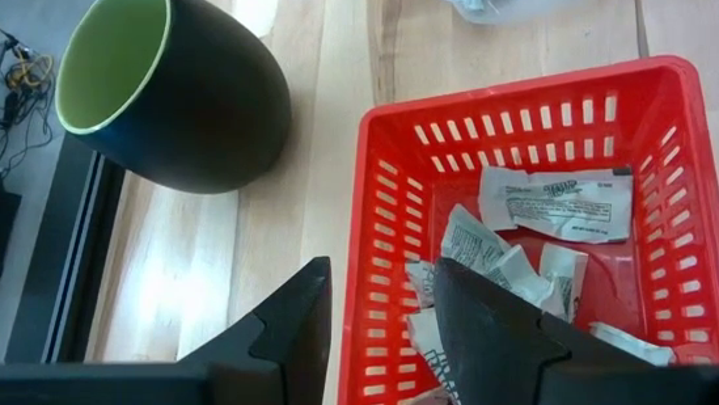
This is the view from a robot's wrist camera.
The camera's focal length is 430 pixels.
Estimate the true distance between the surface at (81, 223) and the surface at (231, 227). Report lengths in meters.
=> About 0.143 m.
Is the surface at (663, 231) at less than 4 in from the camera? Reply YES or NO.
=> NO.
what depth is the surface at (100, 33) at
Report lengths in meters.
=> About 0.221 m.
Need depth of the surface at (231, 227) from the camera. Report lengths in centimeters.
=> About 27.2 cm.
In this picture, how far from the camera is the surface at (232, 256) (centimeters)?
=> About 26.5 cm.
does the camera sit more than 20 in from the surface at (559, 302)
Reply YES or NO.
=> NO.
